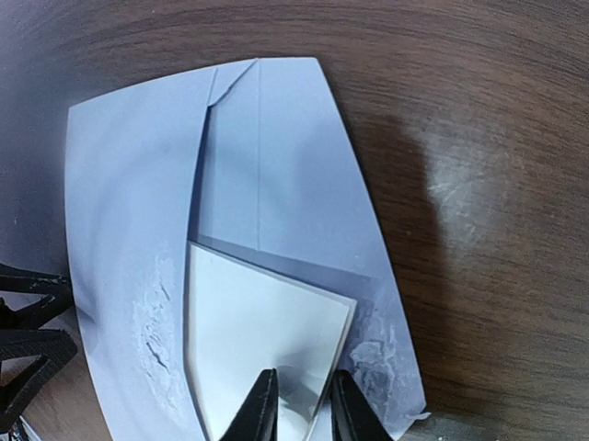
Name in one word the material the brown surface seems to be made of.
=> Wood
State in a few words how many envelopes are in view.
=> One envelope
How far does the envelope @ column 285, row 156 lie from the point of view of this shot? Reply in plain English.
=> Depth: 9.2cm.
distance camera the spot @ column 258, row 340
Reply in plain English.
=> The spot @ column 258, row 340 sits about 9.6cm away.
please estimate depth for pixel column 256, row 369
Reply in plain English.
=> Somewhere near 9.8cm.
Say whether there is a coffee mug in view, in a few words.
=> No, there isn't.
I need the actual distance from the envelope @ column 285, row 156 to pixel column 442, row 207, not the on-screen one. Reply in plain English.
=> It comes to 4.8cm.
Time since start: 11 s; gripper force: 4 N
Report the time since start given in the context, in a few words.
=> 11 s
